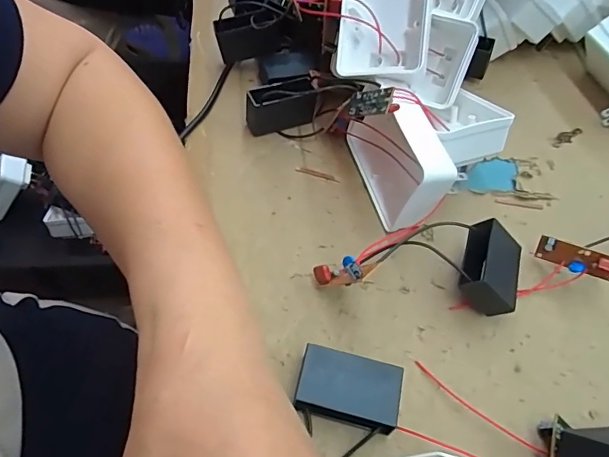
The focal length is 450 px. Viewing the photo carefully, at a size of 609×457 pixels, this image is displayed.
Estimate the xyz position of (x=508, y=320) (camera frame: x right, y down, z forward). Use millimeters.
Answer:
(115, 52, 255)

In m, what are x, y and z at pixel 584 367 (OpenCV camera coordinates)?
(0.151, 0.075, 0.243)

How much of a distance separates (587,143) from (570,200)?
7.3 cm

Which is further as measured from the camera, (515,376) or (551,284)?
(551,284)

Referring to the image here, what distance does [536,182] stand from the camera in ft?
1.057

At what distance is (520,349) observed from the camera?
247mm

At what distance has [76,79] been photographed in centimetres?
23.5

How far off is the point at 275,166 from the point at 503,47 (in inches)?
9.33

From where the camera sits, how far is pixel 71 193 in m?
0.247

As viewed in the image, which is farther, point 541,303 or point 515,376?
point 541,303

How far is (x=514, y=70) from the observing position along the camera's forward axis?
410 mm

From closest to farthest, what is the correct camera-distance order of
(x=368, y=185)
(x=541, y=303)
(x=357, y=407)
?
(x=357, y=407) < (x=541, y=303) < (x=368, y=185)

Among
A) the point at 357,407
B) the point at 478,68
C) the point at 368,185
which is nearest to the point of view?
the point at 357,407

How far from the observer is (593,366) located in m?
0.244

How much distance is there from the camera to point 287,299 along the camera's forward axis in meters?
0.254

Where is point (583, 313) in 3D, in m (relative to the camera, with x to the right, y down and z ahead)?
(0.161, 0.049, 0.261)

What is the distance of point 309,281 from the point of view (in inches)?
10.31

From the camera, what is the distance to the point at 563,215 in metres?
0.307

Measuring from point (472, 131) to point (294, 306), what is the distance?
5.92 inches

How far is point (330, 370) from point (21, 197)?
21.31 inches

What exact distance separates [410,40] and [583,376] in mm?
223

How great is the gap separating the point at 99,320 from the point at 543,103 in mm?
449

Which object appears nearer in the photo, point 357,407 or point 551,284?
point 357,407
